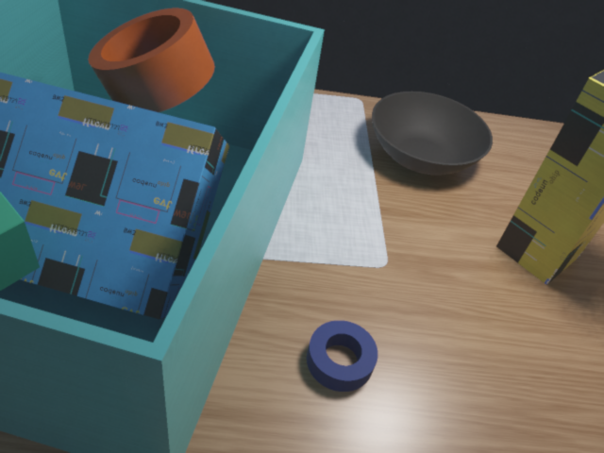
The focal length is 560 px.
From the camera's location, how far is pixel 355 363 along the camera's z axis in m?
0.480

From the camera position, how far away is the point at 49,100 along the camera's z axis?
1.539 feet

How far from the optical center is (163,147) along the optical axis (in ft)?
1.508

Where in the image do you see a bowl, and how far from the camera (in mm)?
(430, 132), 757 mm

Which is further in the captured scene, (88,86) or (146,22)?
(88,86)

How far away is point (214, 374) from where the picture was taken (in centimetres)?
46.5

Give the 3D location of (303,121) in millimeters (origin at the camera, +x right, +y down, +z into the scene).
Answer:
(2, -112, 601)

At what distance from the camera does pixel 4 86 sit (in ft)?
1.550

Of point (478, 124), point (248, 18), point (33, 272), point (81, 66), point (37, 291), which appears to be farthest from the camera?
point (478, 124)

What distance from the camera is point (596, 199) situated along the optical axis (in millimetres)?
517

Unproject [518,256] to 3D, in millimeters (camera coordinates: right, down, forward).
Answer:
(234, 32, 611)

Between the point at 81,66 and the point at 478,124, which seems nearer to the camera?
the point at 81,66

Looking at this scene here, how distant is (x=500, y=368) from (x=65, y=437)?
36.9cm

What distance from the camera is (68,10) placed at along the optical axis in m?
0.618

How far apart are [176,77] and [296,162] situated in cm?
19.4

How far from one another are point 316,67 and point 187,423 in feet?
1.223

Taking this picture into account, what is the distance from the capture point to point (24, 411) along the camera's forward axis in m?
0.383

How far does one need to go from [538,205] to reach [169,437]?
0.414m
